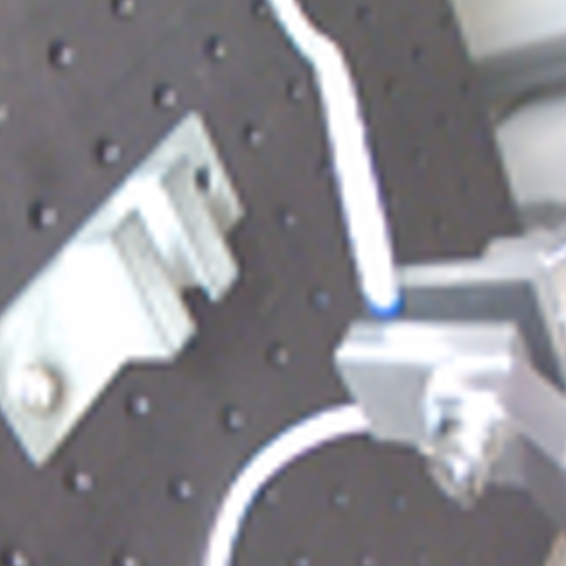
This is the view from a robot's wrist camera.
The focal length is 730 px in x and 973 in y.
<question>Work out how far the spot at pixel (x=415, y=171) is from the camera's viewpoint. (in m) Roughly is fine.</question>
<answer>Approximately 0.30 meters.</answer>
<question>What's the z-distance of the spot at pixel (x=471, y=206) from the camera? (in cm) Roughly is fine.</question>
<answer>33 centimeters.</answer>
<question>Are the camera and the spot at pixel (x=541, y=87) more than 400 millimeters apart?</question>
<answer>Yes</answer>
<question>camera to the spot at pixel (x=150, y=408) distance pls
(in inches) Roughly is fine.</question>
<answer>The camera is 8 inches from the spot at pixel (x=150, y=408).</answer>
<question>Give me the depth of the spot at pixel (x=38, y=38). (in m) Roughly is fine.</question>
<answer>The depth is 0.19 meters.</answer>
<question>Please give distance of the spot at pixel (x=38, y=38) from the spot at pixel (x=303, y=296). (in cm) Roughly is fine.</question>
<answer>It's about 11 centimeters.</answer>
